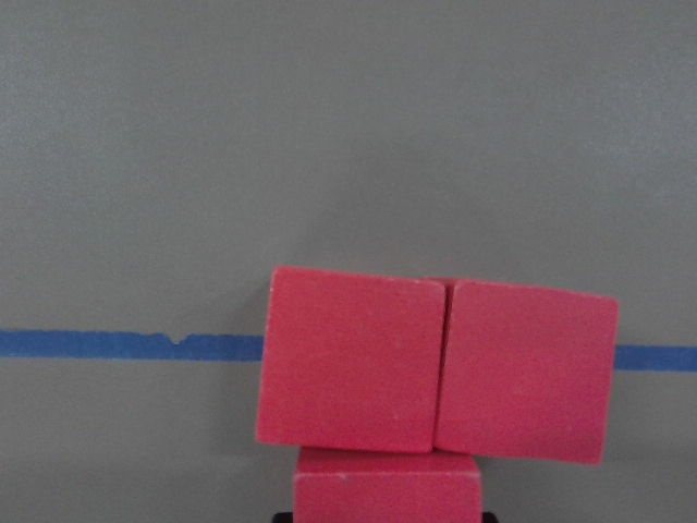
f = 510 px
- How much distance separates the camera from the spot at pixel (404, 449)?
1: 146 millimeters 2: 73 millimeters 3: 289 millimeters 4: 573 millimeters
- 1: 146 millimeters
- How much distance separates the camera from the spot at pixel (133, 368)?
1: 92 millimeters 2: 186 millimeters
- 2: 186 millimeters
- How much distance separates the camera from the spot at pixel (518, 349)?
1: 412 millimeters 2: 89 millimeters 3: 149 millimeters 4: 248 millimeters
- 3: 149 millimeters
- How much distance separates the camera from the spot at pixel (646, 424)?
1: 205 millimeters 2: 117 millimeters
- 1: 205 millimeters
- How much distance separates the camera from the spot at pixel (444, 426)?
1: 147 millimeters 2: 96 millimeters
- 1: 147 millimeters
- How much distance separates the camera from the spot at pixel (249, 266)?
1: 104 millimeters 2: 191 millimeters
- 2: 191 millimeters
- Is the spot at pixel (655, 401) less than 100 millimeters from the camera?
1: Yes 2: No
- 2: No
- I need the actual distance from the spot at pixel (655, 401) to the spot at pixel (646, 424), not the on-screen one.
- 10 millimeters
